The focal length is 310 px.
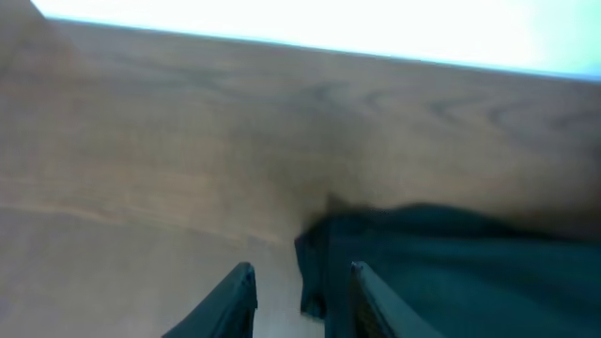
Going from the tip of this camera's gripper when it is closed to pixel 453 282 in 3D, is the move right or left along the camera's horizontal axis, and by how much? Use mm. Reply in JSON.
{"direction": "right", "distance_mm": 174}

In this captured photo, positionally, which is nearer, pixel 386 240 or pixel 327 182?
pixel 386 240

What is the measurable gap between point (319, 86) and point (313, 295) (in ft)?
1.060

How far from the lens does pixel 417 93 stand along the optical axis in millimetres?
508

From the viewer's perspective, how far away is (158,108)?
48.3cm

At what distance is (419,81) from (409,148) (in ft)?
0.449

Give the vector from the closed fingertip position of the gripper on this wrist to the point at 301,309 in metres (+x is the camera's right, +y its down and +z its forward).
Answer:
(0.000, 0.132, 0.266)

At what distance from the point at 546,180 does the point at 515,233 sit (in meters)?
0.106

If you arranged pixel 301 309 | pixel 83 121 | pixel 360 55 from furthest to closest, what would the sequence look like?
pixel 360 55
pixel 83 121
pixel 301 309

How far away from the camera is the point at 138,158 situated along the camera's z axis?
444mm

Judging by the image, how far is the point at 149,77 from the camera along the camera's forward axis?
510mm

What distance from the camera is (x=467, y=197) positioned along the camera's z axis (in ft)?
1.418

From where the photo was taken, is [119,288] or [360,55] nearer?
[119,288]

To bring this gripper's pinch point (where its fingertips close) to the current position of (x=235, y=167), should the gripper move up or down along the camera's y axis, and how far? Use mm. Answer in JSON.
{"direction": "up", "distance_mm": 36}

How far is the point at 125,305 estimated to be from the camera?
36.2cm

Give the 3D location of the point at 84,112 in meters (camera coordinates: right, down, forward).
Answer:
(-0.346, -0.091, 0.477)

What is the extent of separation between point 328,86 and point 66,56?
0.458 m

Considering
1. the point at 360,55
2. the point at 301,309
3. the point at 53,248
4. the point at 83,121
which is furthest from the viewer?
the point at 360,55

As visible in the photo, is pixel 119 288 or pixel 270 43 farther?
pixel 270 43

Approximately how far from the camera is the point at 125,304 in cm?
36.2

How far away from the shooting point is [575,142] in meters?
0.475

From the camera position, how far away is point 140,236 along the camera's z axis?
0.397 m

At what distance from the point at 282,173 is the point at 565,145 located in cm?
44.4

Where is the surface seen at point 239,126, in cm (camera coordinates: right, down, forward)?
(-9.7, -6.7, 47.2)

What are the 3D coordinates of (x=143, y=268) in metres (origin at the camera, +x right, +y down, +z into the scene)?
(-0.200, 0.125, 0.380)

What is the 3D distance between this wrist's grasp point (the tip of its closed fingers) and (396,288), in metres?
0.292

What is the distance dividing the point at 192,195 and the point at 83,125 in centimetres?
21.8
